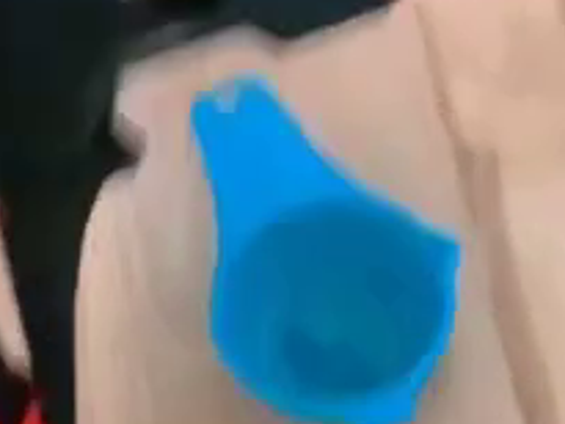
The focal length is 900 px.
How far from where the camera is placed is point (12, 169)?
0.507ft

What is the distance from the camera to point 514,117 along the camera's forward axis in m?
0.350

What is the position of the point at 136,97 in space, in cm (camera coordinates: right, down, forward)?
(-6.1, -4.7, 37.3)

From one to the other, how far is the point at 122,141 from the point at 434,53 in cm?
21.6

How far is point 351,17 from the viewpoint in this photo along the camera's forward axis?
6.93 inches

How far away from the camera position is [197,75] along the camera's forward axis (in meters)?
0.376

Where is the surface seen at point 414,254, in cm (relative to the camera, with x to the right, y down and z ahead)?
(3.8, 1.4, 29.0)

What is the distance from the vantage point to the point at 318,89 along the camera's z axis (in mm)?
365

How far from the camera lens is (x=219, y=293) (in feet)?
0.942

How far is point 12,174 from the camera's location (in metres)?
0.156

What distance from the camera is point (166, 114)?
1.209 ft

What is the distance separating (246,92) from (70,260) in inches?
6.67

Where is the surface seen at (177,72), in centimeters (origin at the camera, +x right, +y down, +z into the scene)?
(-4.4, -5.7, 37.8)

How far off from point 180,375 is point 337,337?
5.6 cm

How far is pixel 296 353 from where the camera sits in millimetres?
313
